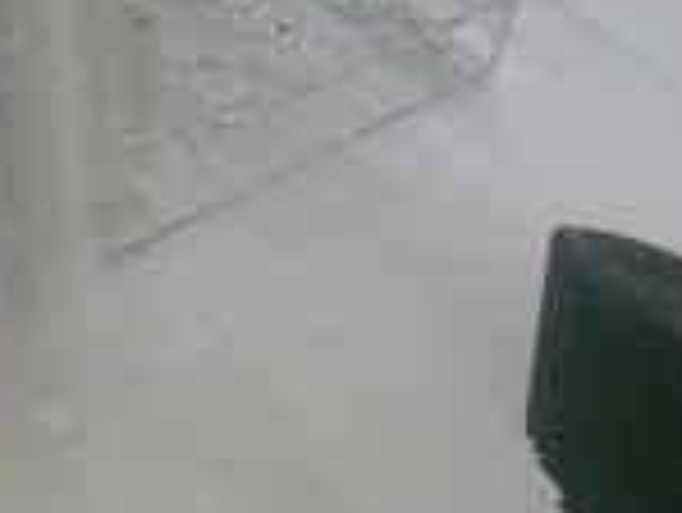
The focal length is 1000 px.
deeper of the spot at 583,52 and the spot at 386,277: the spot at 583,52
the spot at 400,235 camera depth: 25.9 cm
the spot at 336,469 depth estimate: 21.2 cm
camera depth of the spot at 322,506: 20.6 cm
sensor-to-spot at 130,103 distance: 21.7 cm
